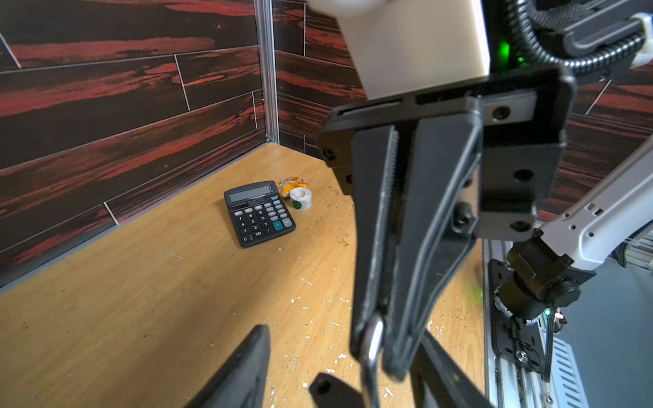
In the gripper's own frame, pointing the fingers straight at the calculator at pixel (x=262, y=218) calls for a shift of 16 centimeters left and 15 centimeters down.
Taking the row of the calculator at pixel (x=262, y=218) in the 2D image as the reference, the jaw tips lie below it.
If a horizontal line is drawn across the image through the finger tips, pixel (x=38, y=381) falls below it.
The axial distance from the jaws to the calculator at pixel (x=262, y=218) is 37 centimeters.
